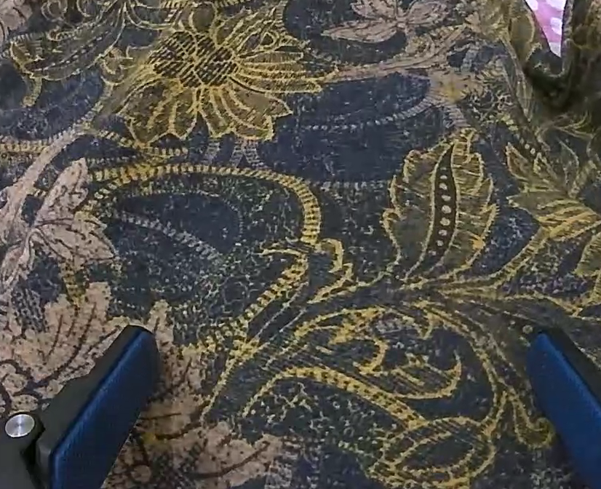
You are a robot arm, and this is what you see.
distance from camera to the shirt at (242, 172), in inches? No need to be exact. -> About 6 inches.
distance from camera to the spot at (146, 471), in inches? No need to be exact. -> About 4 inches.
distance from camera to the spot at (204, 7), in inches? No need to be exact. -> About 7 inches.
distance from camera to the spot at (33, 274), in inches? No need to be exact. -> About 5 inches.
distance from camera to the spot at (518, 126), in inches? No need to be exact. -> About 6 inches.
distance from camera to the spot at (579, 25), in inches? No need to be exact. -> About 6 inches.
